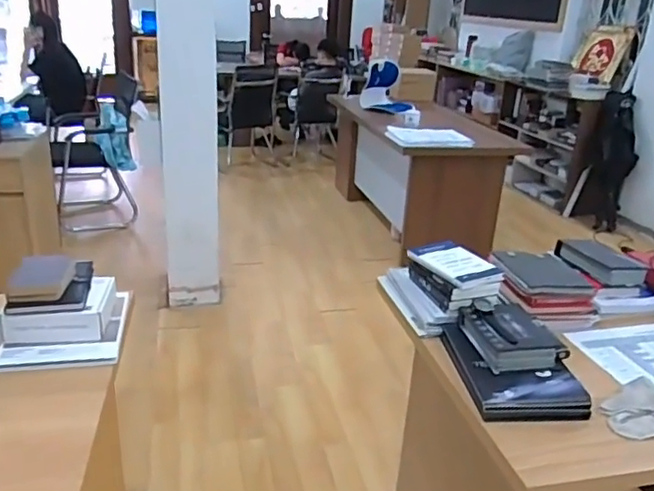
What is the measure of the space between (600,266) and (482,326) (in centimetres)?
48.7

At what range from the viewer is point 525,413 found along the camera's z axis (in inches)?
42.03

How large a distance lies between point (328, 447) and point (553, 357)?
1.026 meters

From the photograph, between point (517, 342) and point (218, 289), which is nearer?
point (517, 342)

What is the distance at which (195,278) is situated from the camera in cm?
277.1

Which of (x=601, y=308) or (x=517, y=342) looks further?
(x=601, y=308)

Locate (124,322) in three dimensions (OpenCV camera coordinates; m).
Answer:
(-0.449, 0.170, 1.332)

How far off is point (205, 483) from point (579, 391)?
4.000 ft

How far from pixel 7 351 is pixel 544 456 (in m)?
1.100

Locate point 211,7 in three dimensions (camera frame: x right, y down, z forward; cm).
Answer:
(-45.9, -94.0, 237.7)

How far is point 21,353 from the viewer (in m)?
1.180

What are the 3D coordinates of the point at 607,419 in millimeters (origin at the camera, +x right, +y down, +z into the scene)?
(516, 320, 1096)

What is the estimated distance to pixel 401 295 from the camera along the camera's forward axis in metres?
1.468

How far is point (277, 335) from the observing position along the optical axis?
102.61 inches

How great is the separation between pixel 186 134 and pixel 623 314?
6.102 ft

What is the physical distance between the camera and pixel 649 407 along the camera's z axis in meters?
1.130

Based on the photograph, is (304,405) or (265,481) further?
(304,405)

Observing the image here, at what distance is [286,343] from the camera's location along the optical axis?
257.2 cm

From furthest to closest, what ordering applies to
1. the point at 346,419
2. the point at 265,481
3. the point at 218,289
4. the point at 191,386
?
the point at 218,289, the point at 191,386, the point at 346,419, the point at 265,481

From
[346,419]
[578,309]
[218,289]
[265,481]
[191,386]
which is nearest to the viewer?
[578,309]

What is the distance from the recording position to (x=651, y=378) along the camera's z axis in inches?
48.58

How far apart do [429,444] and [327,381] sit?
2.540ft

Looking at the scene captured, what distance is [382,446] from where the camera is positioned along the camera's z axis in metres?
1.944
